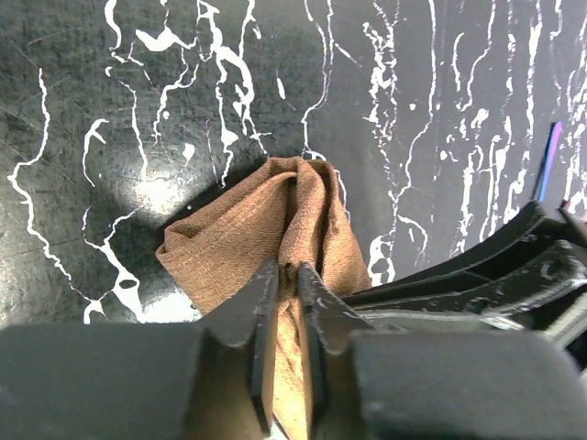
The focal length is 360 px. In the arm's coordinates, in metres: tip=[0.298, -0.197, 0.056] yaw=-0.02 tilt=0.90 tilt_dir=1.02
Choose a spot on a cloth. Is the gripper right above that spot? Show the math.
Cloth: at (284, 213)
Spot straight below the gripper: (277, 264)
Error right in the picture ≈ 0.014 m
Error up in the picture ≈ 0.021 m
Picture right, in the arm's axes = (cos(yaw), sin(yaw)) = (cos(-0.02), sin(-0.02)) = (1.000, -0.020)
Picture up, in the arm's axes = (-sin(yaw), cos(yaw)) = (0.020, 1.000)
Move = error right * picture right + error up * picture up = 0.014 * (1.000, -0.020) + 0.021 * (0.020, 1.000) = (0.014, 0.021) m
Goal = tip + move = (0.298, -0.197) + (0.014, 0.021) = (0.312, -0.176) m
Distance to move = sqrt(0.014^2 + 0.021^2) = 0.025 m
Lined up (within 0.02 m)? 0.025 >= 0.02, so no
